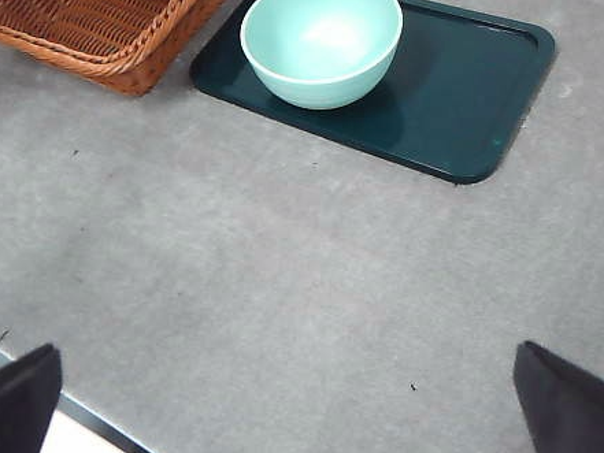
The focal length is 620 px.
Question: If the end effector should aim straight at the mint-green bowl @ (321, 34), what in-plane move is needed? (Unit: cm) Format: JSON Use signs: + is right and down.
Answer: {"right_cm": 2.7, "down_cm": -2.6}

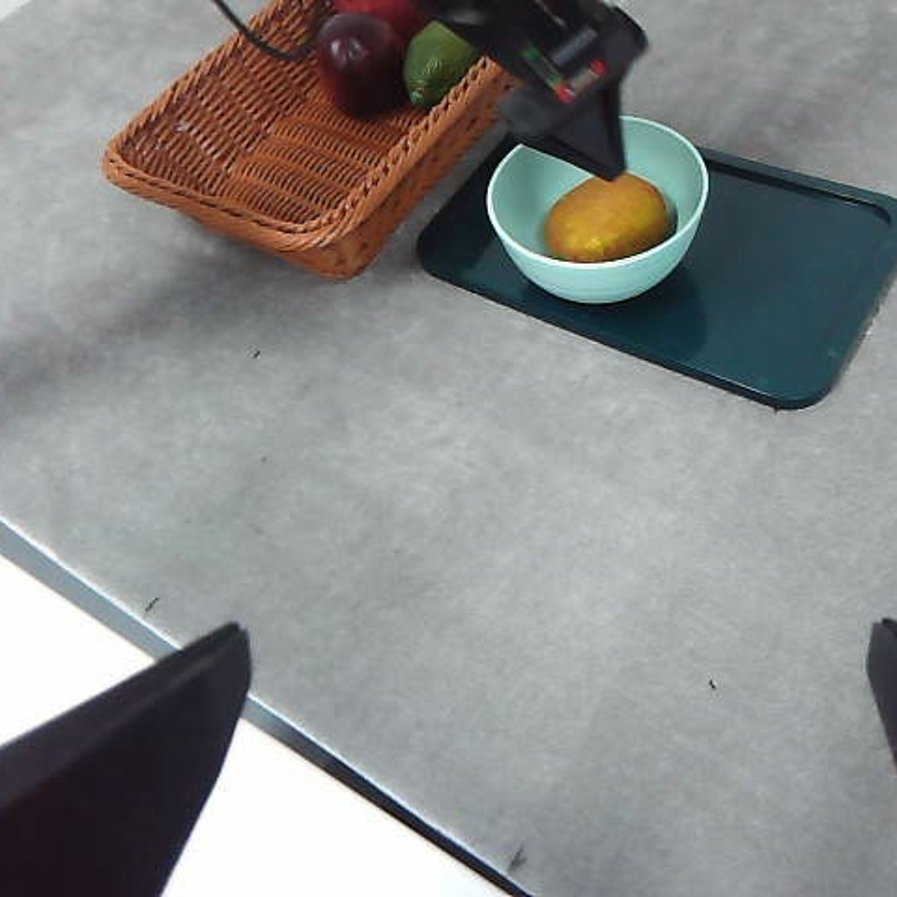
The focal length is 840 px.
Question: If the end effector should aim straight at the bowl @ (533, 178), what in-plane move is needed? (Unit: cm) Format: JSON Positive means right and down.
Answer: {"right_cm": -1.5, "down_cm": -4.0}

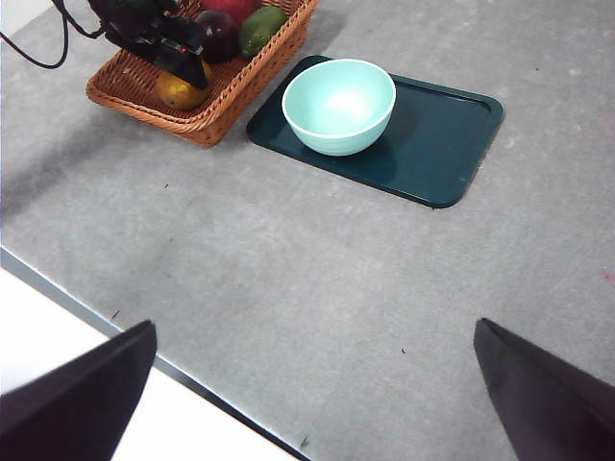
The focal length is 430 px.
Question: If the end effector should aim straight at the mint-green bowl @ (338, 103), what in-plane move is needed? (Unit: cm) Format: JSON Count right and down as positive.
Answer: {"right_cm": 2.7, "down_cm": -2.6}

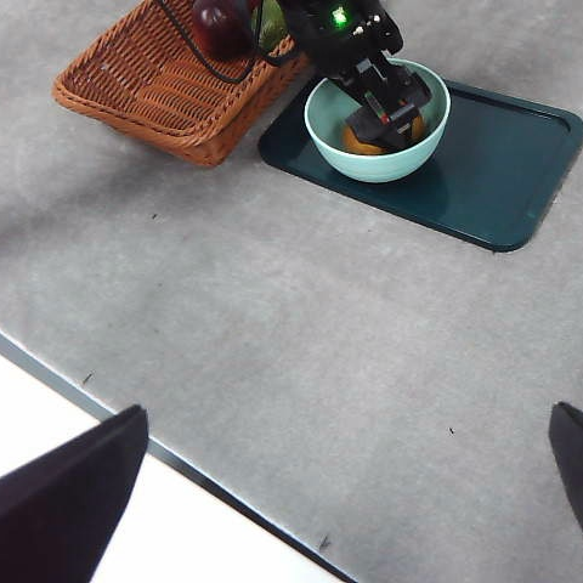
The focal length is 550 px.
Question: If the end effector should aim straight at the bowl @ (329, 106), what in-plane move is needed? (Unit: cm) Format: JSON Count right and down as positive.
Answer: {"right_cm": -1.7, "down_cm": -4.9}

